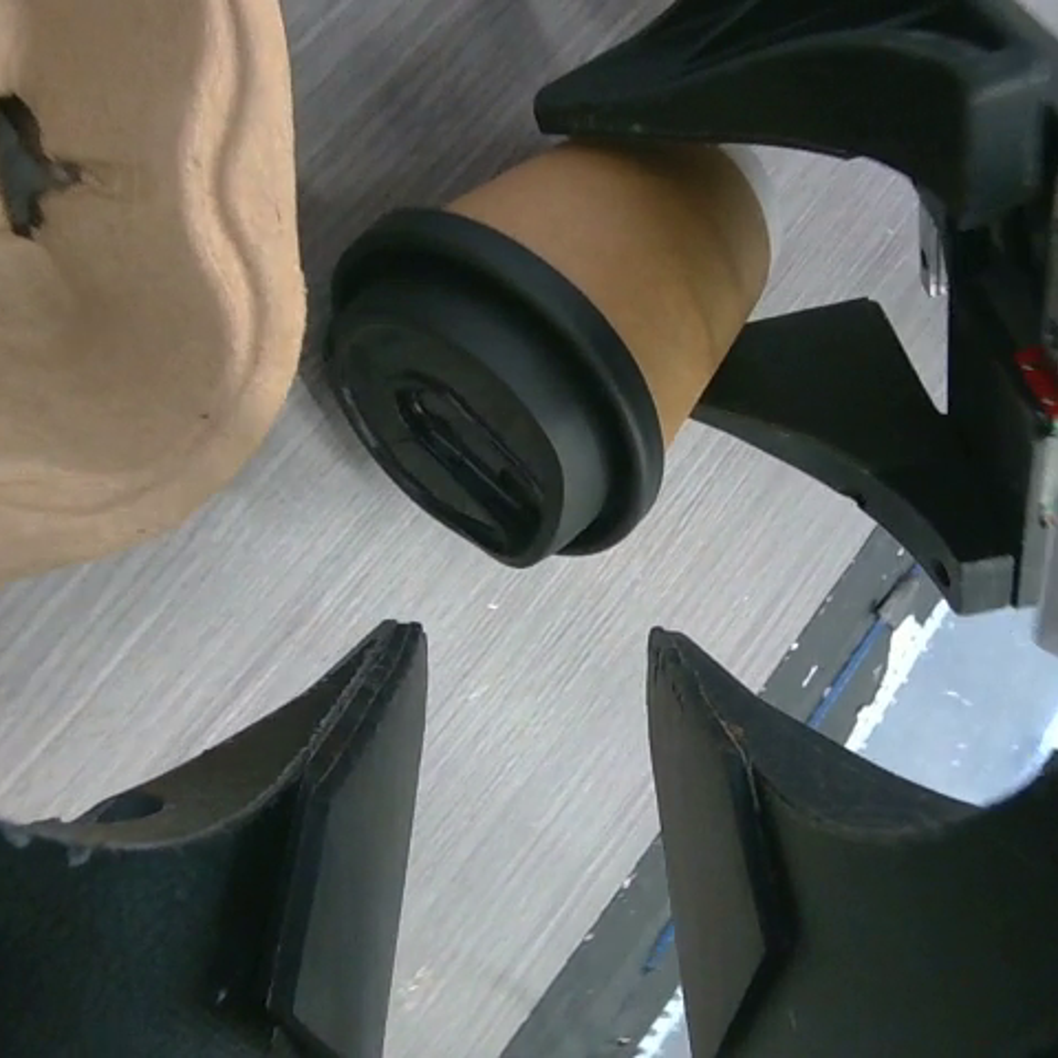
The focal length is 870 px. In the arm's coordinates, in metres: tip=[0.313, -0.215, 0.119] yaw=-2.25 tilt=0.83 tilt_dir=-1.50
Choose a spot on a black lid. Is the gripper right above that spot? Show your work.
Black lid: pixel (490, 386)
Going straight down, the gripper lands at: (285, 496)
Offset right in the picture ~ 0.013 m
Offset up in the picture ~ 0.038 m
Picture right, in the arm's axes = (cos(yaw), sin(yaw)) = (cos(-2.25), sin(-2.25)) = (-0.628, -0.778)
Picture up, in the arm's axes = (-sin(yaw), cos(yaw)) = (0.778, -0.628)
Move = offset right * picture right + offset up * picture up = 0.013 * (-0.628, -0.778) + 0.038 * (0.778, -0.628) = (0.021, -0.034) m
New position = tip + move = (0.313, -0.215) + (0.021, -0.034) = (0.334, -0.249) m
Distance to move = sqrt(0.021**2 + (-0.034)**2) = 0.040 m
Lined up (within 0.02 m)? 0.040 >= 0.02, so no
